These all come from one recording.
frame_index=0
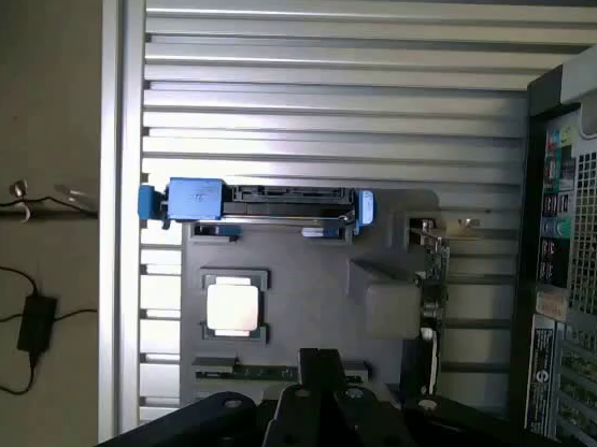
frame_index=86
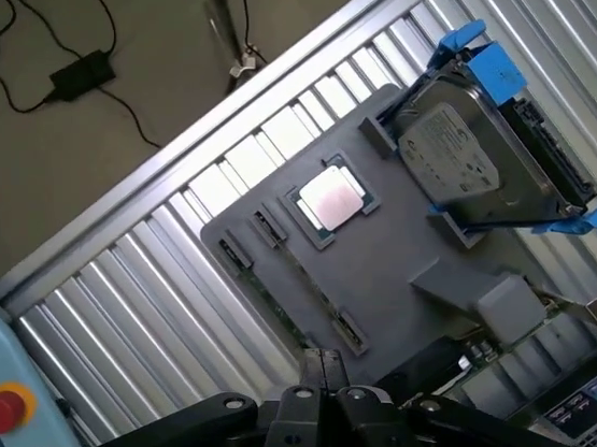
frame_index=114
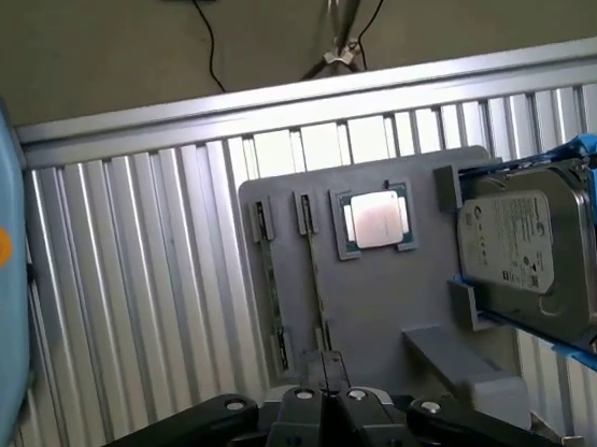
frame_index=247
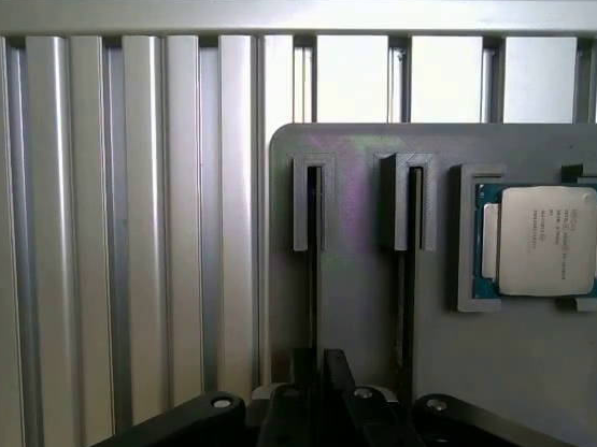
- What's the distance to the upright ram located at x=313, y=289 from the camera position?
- 17.0 cm
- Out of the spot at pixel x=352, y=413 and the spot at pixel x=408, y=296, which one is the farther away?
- the spot at pixel x=408, y=296
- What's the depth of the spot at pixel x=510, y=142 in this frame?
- 17.6 cm
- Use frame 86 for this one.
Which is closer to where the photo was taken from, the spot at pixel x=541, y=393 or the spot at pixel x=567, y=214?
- the spot at pixel x=567, y=214
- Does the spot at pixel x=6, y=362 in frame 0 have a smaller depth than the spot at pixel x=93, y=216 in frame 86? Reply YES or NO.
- NO
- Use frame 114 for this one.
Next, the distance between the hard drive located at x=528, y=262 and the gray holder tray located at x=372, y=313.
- 13.4 cm
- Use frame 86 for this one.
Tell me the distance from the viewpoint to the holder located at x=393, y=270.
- 35.7 cm
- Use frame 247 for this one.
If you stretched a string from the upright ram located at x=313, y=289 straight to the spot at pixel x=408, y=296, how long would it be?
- 3.7 cm
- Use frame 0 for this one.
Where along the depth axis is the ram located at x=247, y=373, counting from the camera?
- 35.0 cm
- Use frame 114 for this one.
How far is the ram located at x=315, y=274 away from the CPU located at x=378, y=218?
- 6.7 cm
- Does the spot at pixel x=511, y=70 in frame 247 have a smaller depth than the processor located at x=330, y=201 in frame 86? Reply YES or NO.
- YES
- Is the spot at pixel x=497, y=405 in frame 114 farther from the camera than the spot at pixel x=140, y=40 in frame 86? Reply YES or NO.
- NO
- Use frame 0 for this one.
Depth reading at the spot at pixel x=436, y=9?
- 37.0 cm
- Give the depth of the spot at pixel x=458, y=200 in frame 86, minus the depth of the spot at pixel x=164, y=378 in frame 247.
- 12.5 cm
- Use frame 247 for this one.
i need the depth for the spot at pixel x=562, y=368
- 17.9 cm
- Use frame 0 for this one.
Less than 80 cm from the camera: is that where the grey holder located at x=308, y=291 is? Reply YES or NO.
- YES
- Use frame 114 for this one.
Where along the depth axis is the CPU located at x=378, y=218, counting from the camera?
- 33.8 cm
